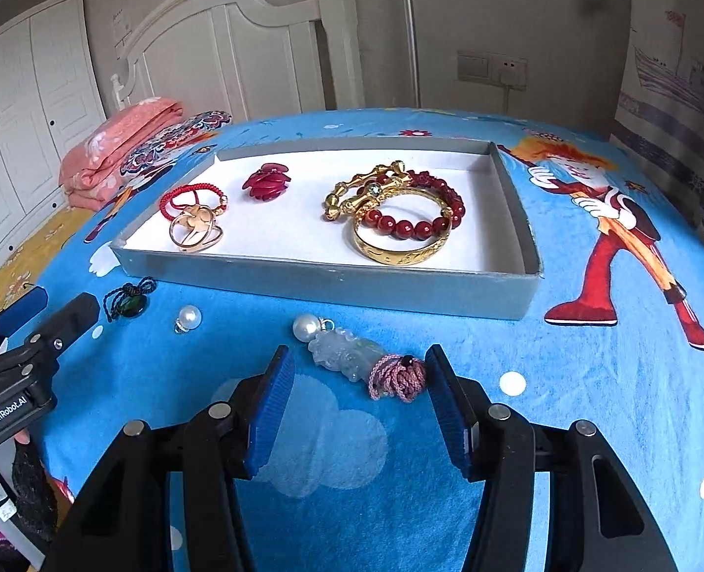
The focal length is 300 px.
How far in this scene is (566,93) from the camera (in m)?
0.485

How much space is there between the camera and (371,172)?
0.237 meters

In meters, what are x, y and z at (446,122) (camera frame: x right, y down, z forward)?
(0.132, -0.230, 0.368)

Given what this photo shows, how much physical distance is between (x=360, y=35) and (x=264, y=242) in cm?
75.7

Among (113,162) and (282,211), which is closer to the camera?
(282,211)

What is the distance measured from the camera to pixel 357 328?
0.149m

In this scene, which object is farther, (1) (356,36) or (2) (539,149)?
(1) (356,36)

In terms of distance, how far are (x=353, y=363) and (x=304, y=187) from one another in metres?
0.178

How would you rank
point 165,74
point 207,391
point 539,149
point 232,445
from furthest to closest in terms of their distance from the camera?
point 165,74, point 539,149, point 207,391, point 232,445

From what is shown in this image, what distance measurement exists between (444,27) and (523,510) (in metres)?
0.844

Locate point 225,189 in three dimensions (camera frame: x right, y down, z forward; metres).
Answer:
(-0.127, -0.095, 0.274)

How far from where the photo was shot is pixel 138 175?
405 mm

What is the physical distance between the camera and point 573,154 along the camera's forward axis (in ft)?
0.935

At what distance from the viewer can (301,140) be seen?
269mm

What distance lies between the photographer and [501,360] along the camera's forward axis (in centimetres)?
12.5

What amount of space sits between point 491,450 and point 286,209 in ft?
0.704

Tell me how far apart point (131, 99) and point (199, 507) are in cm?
188.7

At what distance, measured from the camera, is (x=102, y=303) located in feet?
0.622

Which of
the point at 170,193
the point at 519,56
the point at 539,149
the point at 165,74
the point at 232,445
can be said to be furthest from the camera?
the point at 165,74

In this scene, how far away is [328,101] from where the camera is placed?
0.763m

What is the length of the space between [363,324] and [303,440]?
0.209 ft

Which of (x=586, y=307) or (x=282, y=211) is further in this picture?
(x=282, y=211)

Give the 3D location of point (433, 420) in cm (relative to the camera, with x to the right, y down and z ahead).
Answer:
(3.3, 5.4, 11.2)
